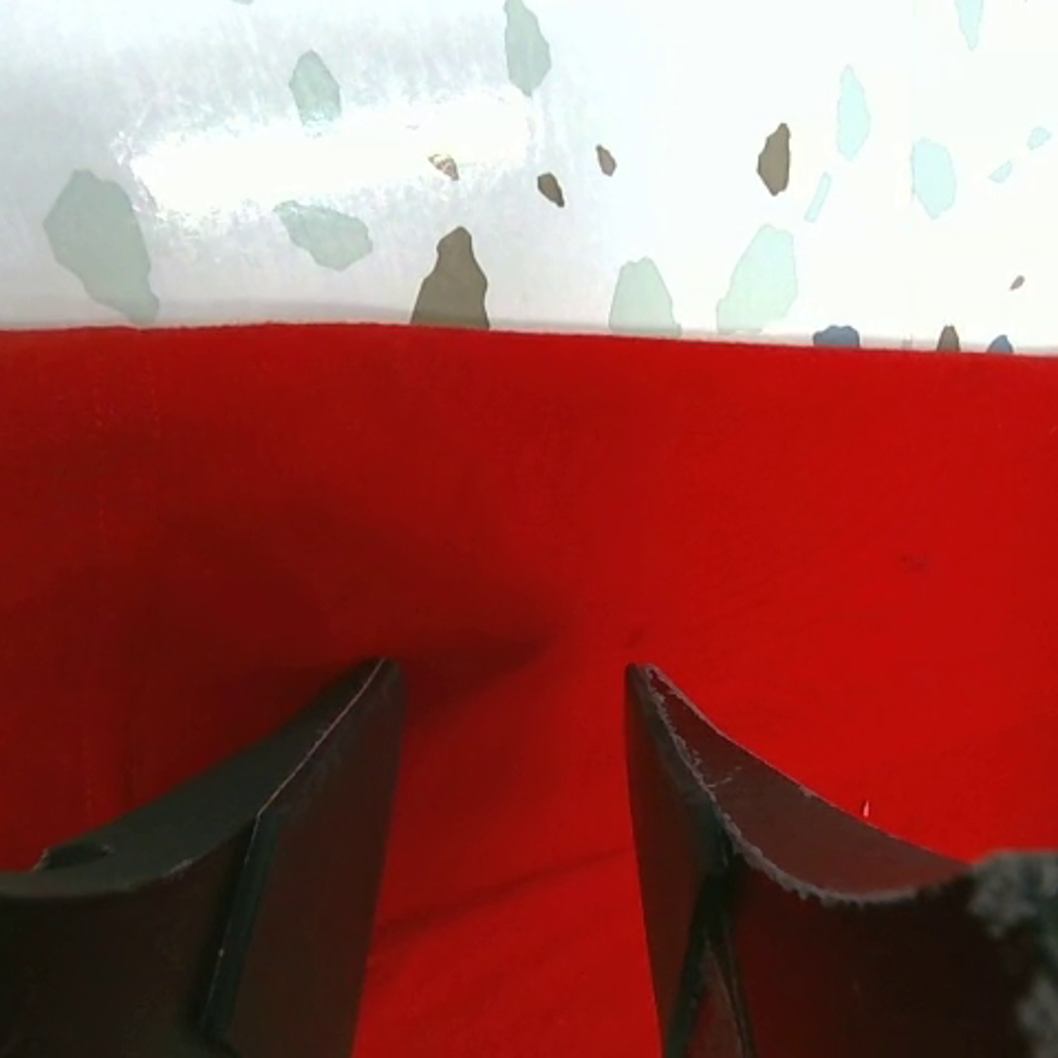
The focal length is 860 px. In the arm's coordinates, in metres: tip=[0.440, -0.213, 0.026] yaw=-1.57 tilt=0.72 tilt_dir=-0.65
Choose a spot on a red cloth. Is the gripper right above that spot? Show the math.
Red cloth: at (922, 571)
Going straight down, the gripper lands at: (483, 655)
Error right in the image: about 0.119 m
Error up in the image: about -0.002 m
Image right, in the arm's axes = (cos(yaw), sin(yaw)) = (cos(-1.57), sin(-1.57)) = (0.001, -1.000)
Image up, in the arm's axes = (-sin(yaw), cos(yaw)) = (1.000, 0.001)
Move = error right * image right + error up * image up = 0.119 * (0.001, -1.000) + (-0.002) * (1.000, 0.001) = (-0.002, -0.119) m
Goal = tip + move = (0.440, -0.213) + (-0.002, -0.119) = (0.438, -0.332) m
Distance to move = sqrt((-0.002)^2 + (-0.119)^2) = 0.119 m
Lined up (within 0.02 m)? 0.119 >= 0.02, so no
